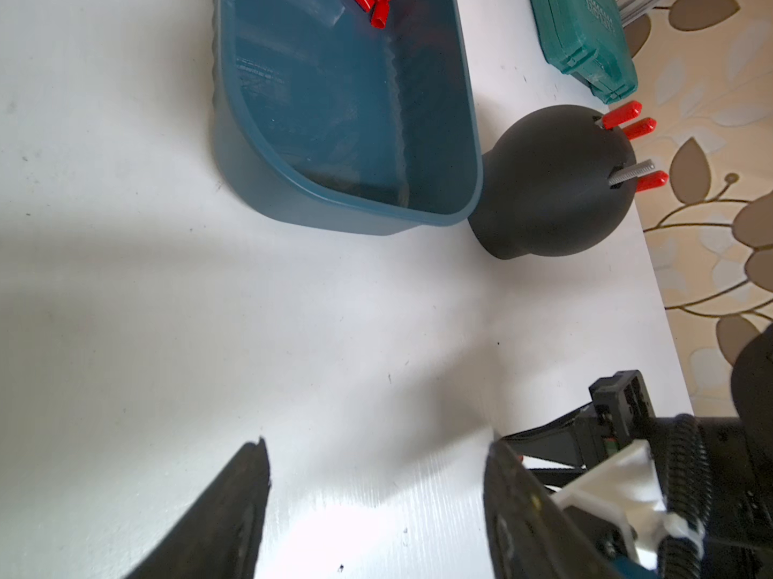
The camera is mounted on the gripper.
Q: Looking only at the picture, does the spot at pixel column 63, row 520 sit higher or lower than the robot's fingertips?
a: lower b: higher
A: a
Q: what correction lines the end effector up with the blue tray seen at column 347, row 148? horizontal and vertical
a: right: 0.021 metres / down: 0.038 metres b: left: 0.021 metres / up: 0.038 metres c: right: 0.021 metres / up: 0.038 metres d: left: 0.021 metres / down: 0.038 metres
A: b
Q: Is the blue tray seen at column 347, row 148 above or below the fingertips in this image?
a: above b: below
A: a
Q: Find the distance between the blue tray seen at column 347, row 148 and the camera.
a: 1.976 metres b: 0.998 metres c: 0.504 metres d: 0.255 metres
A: d
